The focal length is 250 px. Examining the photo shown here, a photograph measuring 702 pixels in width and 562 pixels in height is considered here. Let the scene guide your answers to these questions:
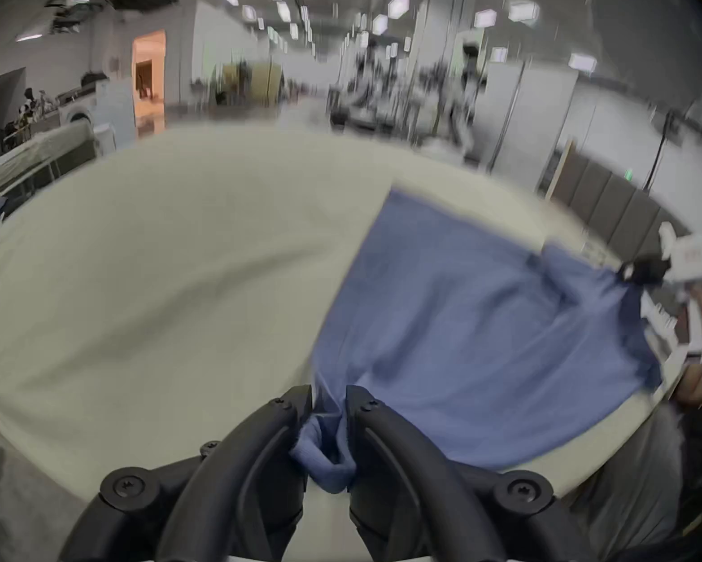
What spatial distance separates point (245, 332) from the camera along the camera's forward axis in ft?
0.757

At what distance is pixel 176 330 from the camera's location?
0.209m

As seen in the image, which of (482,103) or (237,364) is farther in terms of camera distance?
(482,103)

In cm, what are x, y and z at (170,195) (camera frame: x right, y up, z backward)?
(-35.5, 17.1, -40.2)

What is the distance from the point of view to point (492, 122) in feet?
9.893

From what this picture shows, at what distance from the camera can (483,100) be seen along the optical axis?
10.347ft

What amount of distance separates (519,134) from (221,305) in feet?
12.416

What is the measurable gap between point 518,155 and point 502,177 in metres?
0.405

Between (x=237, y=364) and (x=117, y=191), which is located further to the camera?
(x=117, y=191)

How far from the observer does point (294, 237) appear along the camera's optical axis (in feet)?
1.222

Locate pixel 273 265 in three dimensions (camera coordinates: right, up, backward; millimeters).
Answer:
(-96, 19, -309)

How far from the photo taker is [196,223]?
346mm

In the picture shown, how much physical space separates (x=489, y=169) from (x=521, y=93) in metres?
1.274

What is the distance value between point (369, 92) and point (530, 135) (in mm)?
2326

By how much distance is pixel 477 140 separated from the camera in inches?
134.98

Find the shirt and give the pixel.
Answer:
[473, 343]

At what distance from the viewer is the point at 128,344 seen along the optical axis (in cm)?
17.8

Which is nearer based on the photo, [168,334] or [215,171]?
[168,334]
